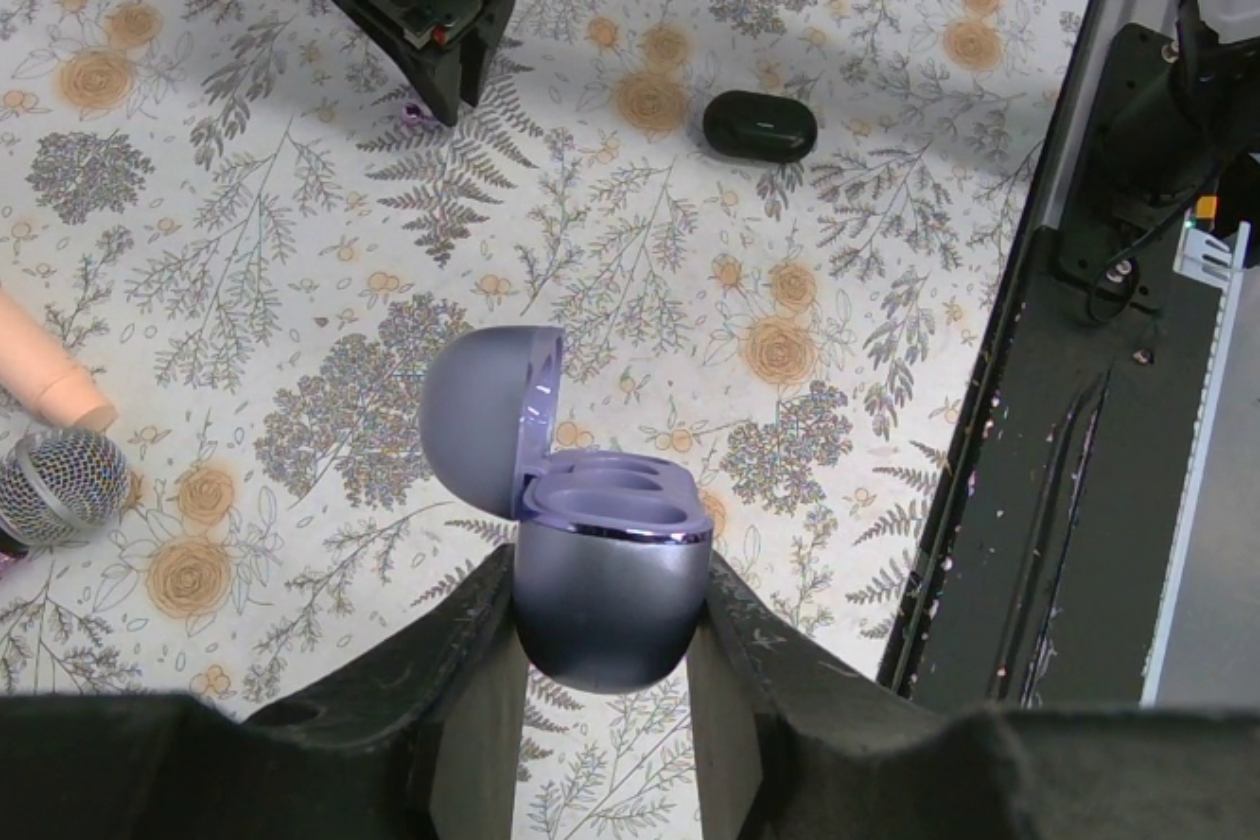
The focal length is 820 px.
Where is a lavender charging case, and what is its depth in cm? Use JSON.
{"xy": [612, 547], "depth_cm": 10.6}
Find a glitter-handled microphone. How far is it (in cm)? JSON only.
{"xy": [50, 496], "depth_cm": 35.0}
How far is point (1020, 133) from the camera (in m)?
0.51
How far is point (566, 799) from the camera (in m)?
0.39
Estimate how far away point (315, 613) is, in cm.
39.5
